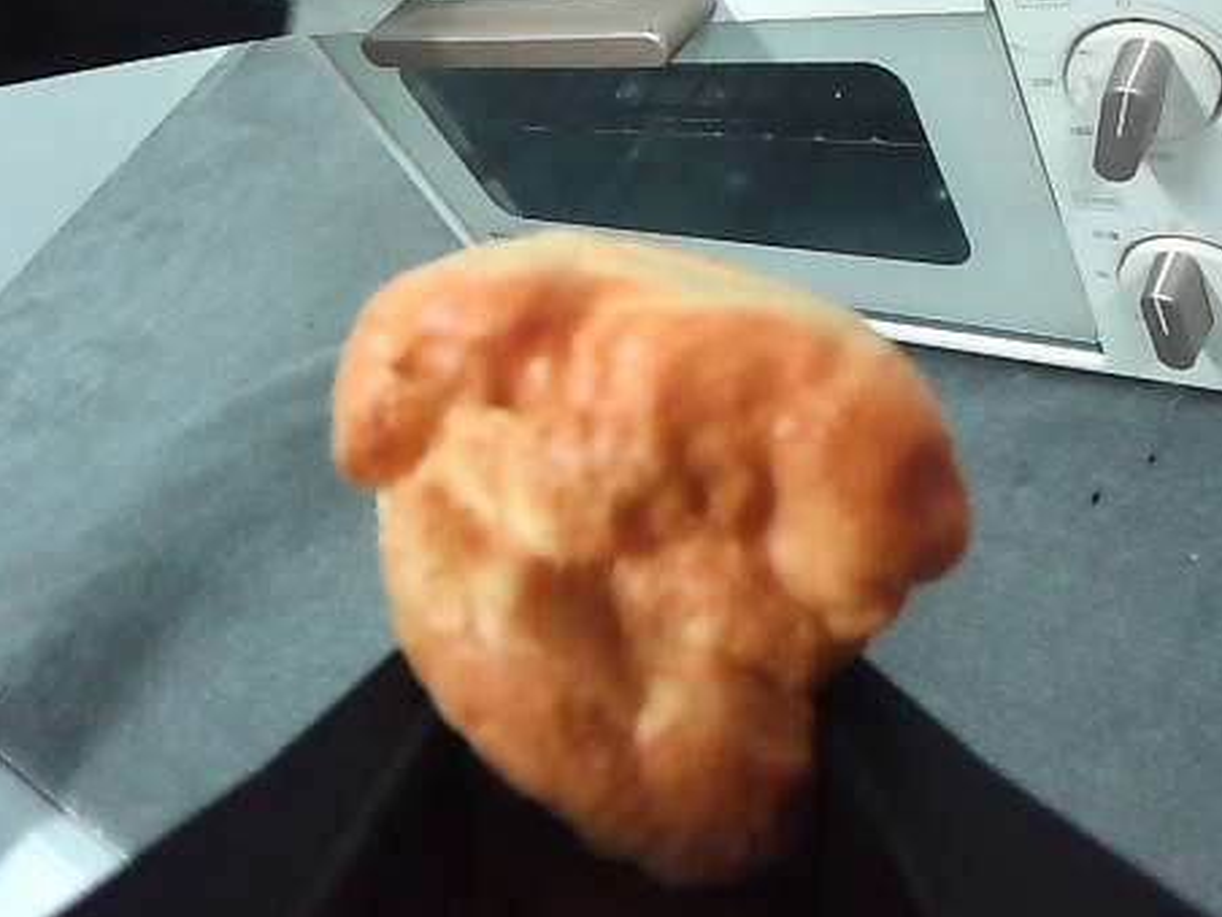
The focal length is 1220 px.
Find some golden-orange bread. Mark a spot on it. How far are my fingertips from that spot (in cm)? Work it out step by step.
Where the fingertips would meet: at (626, 624), depth ≈ 12.3 cm
Golden-orange bread: at (663, 472), depth ≈ 8.3 cm
Ahead = object depth − fingertip depth = 8.3 − 12.3 = -4.0 cm
Right of the fingertips ≈ 0.2 cm
Down from the fingertips ≈ -2.0 cm
Total distance = √(ahead² + right² + down²) = √((-4.0)² + 0.2² + (-2.0)²) = 4.5 cm
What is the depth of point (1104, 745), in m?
0.35
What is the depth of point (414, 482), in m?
0.09
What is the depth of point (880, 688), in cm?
9.8
